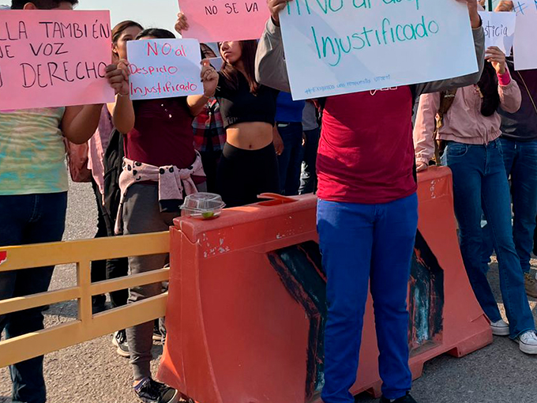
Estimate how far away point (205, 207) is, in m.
3.166
